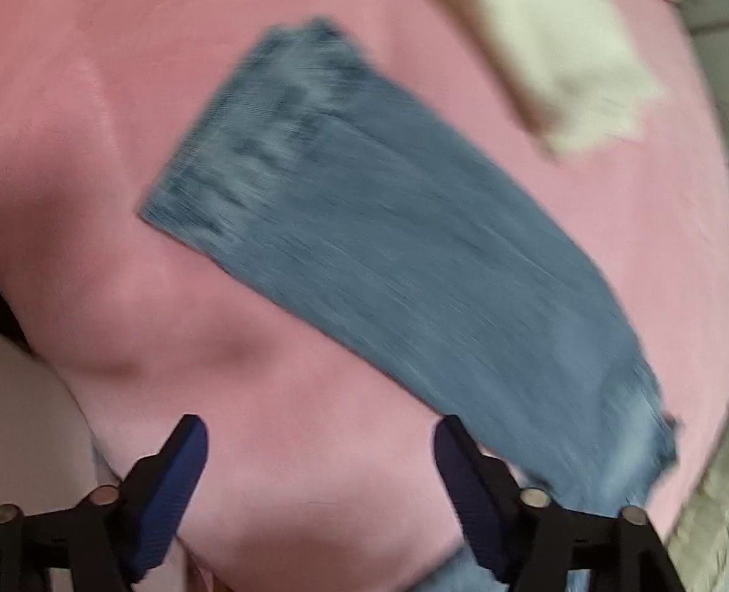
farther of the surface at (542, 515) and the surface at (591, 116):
surface at (591, 116)
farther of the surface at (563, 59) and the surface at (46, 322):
surface at (563, 59)
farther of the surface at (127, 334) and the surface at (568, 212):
surface at (568, 212)
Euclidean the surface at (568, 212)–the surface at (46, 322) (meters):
0.468
